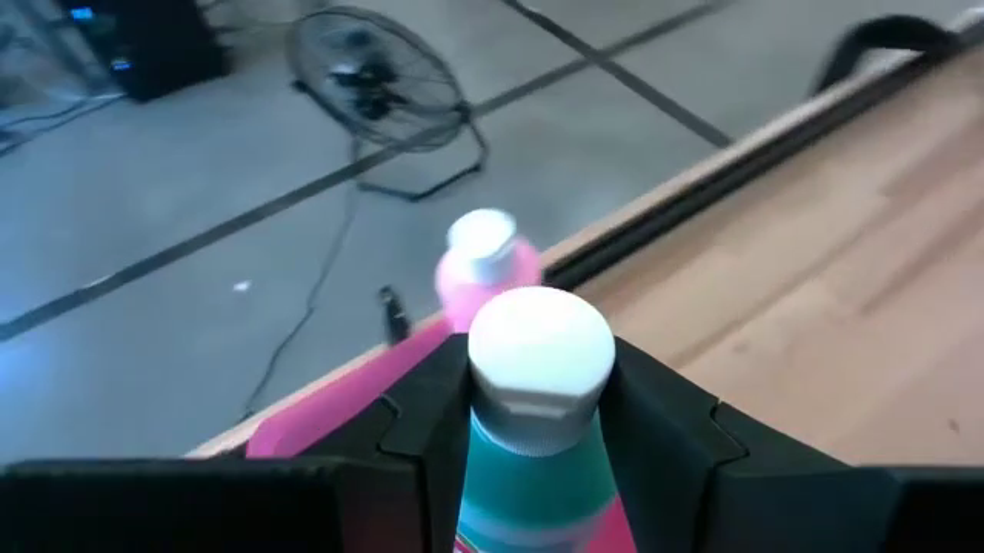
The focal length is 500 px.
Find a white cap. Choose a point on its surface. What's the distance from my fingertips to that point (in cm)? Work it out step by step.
Where the fingertips would meet: pixel (541, 367), depth ≈ 11.0 cm
White cap: pixel (541, 340), depth ≈ 9.5 cm
Ahead = object depth - fingertip depth = 9.5 - 11.0 = -1.5 cm
Right of the fingertips ≈ -0.1 cm
Down from the fingertips ≈ -0.8 cm
Distance = sqrt(ahead^2 + right^2 + down^2) = sqrt((-1.5)^2 + (-0.1)^2 + (-0.8)^2) = 1.7 cm
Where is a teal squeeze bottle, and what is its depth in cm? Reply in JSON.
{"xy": [538, 496], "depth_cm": 10.2}
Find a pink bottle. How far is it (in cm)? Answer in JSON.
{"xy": [489, 261], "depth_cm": 21.3}
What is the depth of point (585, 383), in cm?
8.9
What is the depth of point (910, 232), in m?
0.39
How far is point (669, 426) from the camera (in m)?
0.07
